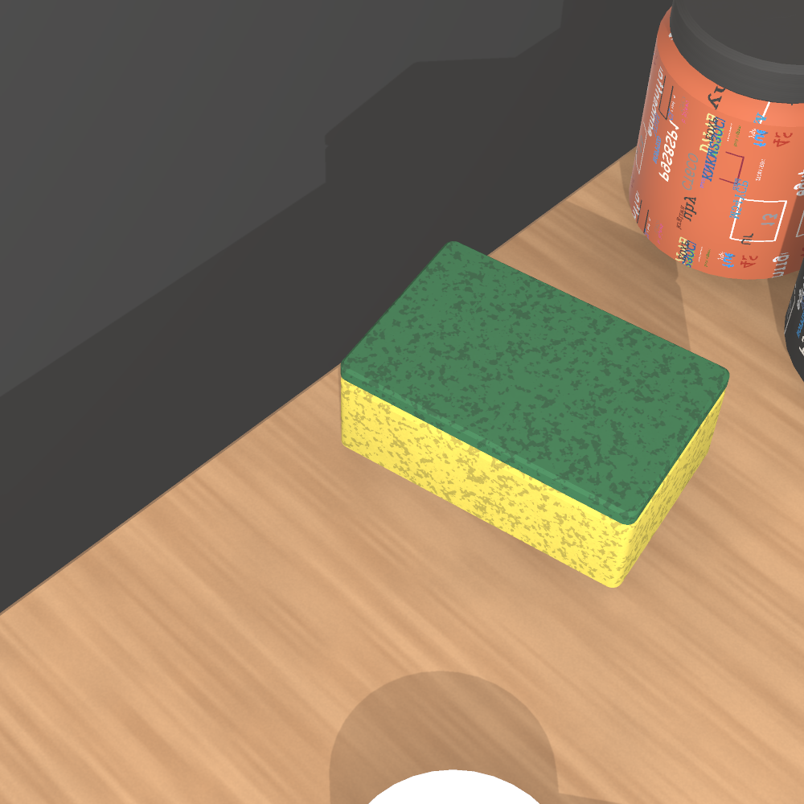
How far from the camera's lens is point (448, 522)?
0.490 m

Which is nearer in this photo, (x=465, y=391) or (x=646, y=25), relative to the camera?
(x=465, y=391)

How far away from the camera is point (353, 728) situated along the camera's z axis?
1.462ft

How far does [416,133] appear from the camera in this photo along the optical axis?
723 millimetres

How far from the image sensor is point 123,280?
2.063ft

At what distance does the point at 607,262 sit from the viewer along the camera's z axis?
0.560 m

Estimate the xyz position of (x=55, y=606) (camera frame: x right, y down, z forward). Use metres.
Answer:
(-0.101, 0.060, 0.468)

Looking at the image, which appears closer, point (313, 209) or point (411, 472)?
point (411, 472)

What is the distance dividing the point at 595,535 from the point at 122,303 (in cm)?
25.5

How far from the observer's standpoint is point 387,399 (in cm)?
47.3

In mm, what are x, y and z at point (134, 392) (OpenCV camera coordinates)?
(-113, -4, 679)

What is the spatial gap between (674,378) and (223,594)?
0.147m

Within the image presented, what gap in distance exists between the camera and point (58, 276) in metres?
0.598

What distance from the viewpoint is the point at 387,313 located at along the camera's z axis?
1.605 feet

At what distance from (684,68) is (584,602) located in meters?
0.171

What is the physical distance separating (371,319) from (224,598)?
339mm

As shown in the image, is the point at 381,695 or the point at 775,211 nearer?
the point at 381,695
